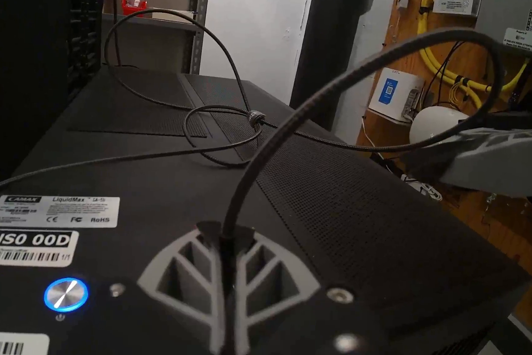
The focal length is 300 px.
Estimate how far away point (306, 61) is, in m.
1.640
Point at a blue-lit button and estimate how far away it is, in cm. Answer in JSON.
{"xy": [66, 293], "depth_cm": 11.4}
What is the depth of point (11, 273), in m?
0.116
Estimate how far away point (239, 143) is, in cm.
29.8
